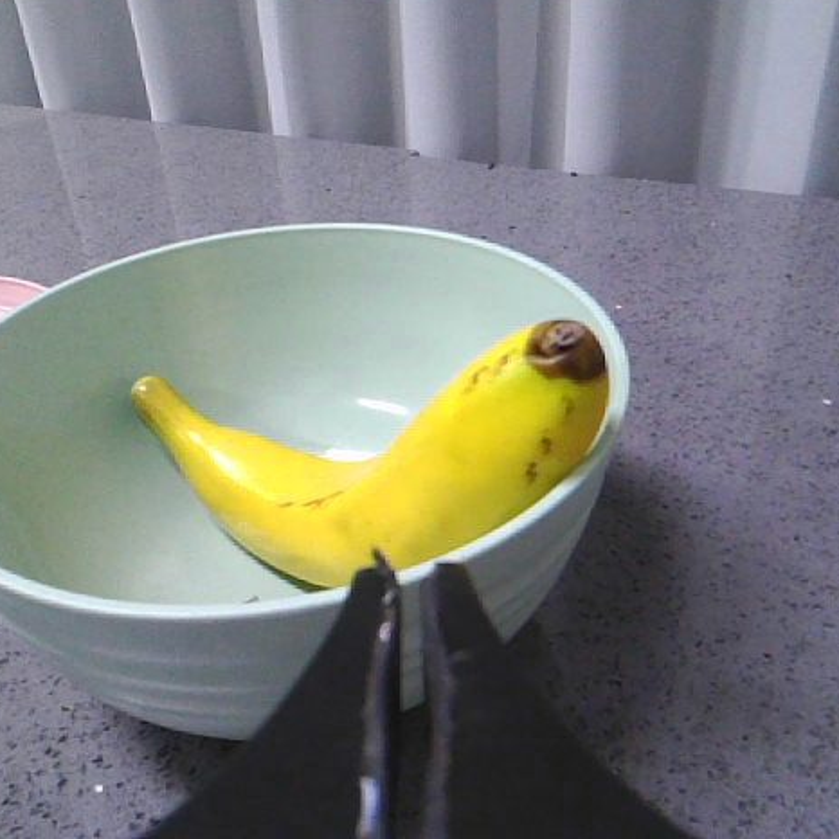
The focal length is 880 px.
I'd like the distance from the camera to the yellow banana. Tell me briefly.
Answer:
Roughly 19.0 cm.
